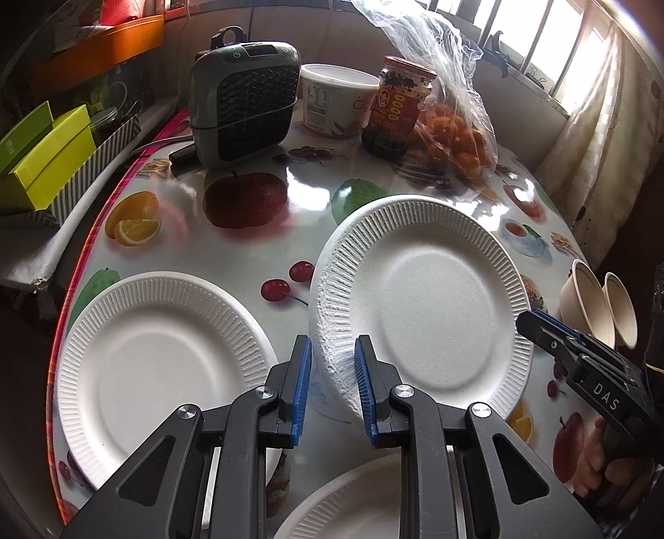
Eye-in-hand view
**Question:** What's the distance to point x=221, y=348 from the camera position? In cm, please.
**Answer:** Depth: 14.9 centimeters.

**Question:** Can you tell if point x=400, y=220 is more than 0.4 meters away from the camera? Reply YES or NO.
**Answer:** NO

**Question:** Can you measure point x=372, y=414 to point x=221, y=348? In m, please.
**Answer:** Somewhere around 0.113 meters.

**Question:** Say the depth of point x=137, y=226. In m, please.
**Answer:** Close to 0.187 meters.

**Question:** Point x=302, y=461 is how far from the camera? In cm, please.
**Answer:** About 12.5 centimeters from the camera.

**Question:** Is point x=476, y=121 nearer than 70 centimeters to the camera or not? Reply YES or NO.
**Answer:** YES

